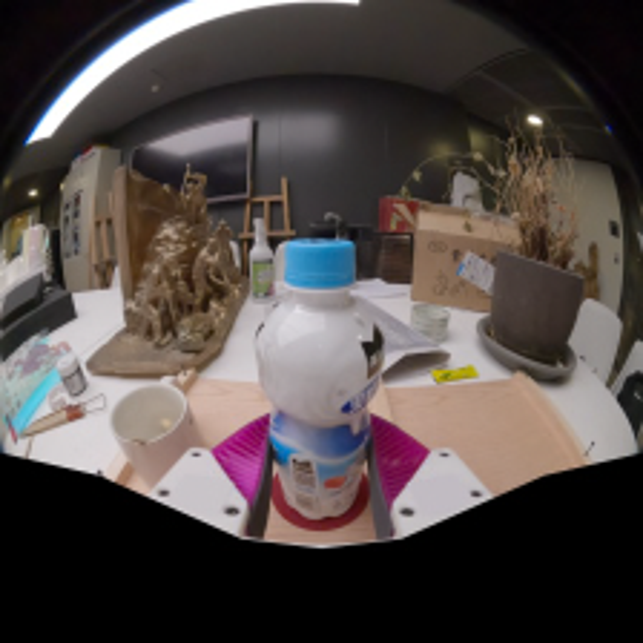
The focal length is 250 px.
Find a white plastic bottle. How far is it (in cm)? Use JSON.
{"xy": [320, 363], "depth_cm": 8.9}
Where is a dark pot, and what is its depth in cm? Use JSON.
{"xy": [535, 305], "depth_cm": 30.6}
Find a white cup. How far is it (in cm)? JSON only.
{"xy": [153, 426], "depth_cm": 20.4}
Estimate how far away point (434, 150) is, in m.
1.939
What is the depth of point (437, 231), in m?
0.616
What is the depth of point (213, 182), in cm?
190.6
